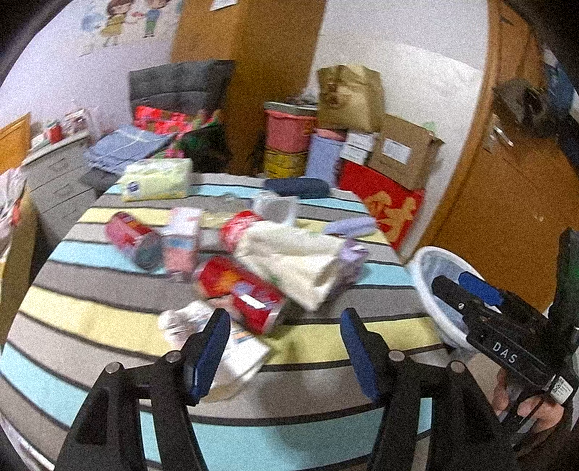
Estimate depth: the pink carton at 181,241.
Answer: Approximately 0.192 meters.
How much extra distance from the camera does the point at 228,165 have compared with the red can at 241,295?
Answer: The gap is 0.839 meters.
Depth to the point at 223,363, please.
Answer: The depth is 0.164 meters.
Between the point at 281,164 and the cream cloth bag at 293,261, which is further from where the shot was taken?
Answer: That would be the point at 281,164.
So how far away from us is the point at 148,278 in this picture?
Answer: The depth is 0.223 meters.
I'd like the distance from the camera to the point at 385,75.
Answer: Close to 0.728 meters.
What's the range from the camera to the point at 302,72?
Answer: Somewhere near 0.925 meters.
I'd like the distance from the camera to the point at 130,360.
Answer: 0.149 meters, roughly.
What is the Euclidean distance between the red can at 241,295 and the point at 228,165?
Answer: Straight line: 0.997 meters.
